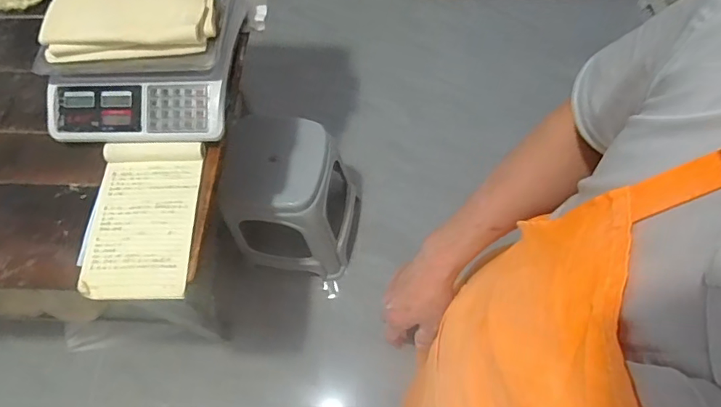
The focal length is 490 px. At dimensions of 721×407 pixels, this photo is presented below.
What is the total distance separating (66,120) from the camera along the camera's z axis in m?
0.907

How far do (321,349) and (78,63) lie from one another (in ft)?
3.368

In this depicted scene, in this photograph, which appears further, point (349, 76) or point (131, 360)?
point (349, 76)

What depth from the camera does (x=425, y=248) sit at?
0.578m

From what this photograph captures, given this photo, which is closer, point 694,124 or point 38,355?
point 694,124

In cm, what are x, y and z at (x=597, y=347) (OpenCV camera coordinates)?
(12.7, 7.7, 26.2)

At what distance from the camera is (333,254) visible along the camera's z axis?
1.486 m

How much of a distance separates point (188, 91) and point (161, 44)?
0.088 meters

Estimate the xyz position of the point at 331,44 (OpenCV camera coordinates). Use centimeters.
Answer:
(-12.7, -69.6, 214.4)

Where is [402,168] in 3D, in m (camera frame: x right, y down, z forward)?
(0.155, -0.129, 1.796)

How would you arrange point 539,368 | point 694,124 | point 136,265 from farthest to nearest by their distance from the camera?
1. point 136,265
2. point 539,368
3. point 694,124

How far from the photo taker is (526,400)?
333 millimetres

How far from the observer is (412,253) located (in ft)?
5.597

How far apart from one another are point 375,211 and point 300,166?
0.480m

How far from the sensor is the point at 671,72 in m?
0.288

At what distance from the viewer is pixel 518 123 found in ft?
6.399

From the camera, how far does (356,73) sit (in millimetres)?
2011

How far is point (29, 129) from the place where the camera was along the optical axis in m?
0.976

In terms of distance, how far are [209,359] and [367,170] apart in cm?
82.9

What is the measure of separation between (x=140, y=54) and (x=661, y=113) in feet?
2.773

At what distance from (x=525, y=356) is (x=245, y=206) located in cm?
100.0

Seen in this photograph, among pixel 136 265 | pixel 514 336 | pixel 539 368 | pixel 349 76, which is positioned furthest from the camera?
pixel 349 76
